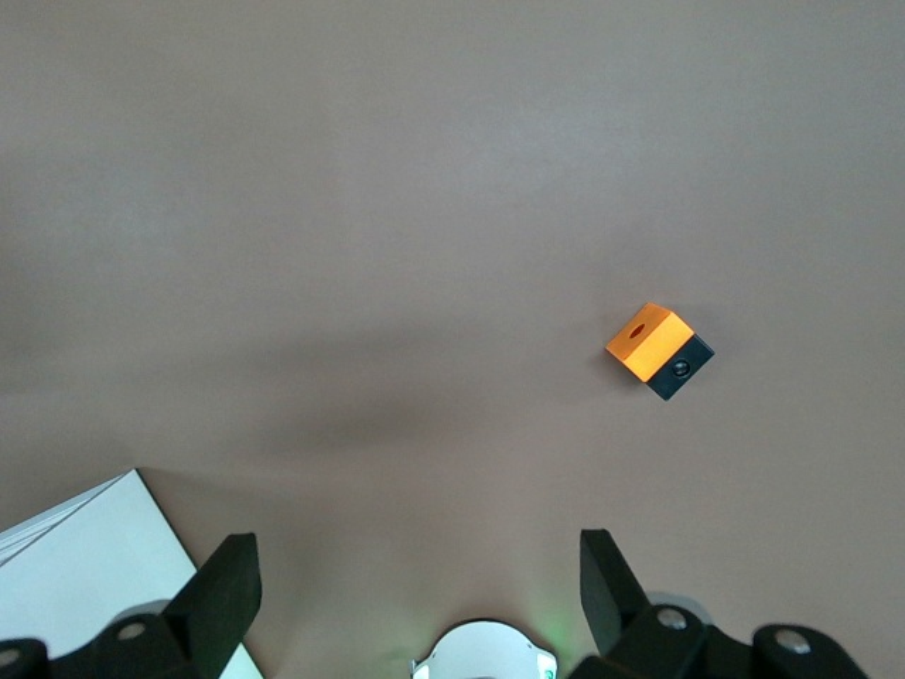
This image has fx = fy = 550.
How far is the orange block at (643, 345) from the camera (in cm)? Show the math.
Physical span ≈ 7.0 cm
Endpoints: (625, 364), (675, 314)
Span in the image = √((675 − 625)² + (364 − 314)²) = 71 px
Depth = focal length × physical span / span in the image = 550 × 7.0 / 71 = 54.2 cm
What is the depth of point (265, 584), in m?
0.700
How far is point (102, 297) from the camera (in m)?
0.625
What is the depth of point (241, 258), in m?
0.613
